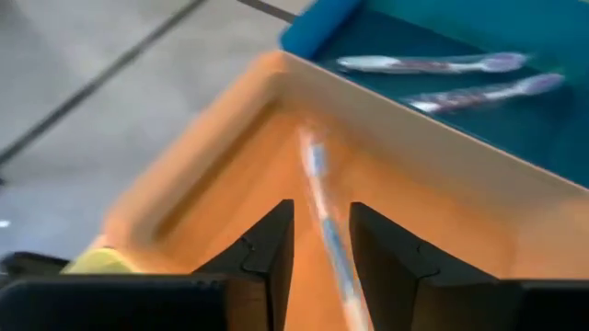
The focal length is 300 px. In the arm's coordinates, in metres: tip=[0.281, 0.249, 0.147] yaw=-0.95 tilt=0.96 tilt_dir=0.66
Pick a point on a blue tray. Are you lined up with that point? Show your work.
Blue tray: at (535, 127)
Spot straight below the gripper: (323, 295)
Error right in the picture ≈ 0.204 m
Error up in the picture ≈ 0.139 m
Picture right, in the arm's axes = (cos(yaw), sin(yaw)) = (cos(-0.95), sin(-0.95)) = (0.582, -0.813)
Picture up, in the arm's axes = (-sin(yaw), cos(yaw)) = (0.813, 0.582)
Move = error right · picture right + error up · picture up = 0.204 · (0.582, -0.813) + 0.139 · (0.813, 0.582) = (0.232, -0.085) m
Target = tip + move = (0.281, 0.249) + (0.232, -0.085) = (0.513, 0.164) m
Distance to move = √(0.232² + (-0.085)²) = 0.247 m
Lined up (within 0.02 m)? 0.247 ≥ 0.02, so no
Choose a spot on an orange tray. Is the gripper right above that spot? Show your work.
Orange tray: at (481, 203)
Spot straight below the gripper: (323, 295)
Error right in the picture ≈ 0.125 m
Error up in the picture ≈ 0.060 m
Picture right, in the arm's axes = (cos(yaw), sin(yaw)) = (cos(-0.95), sin(-0.95)) = (0.582, -0.813)
Picture up, in the arm's axes = (-sin(yaw), cos(yaw)) = (0.813, 0.582)
Move = error right · picture right + error up · picture up = 0.125 · (0.582, -0.813) + 0.060 · (0.813, 0.582) = (0.122, -0.067) m
Target = tip + move = (0.281, 0.249) + (0.122, -0.067) = (0.403, 0.182) m
Distance to move = √(0.122² + (-0.067)²) = 0.139 m
Lined up (within 0.02 m)? 0.139 ≥ 0.02, so no
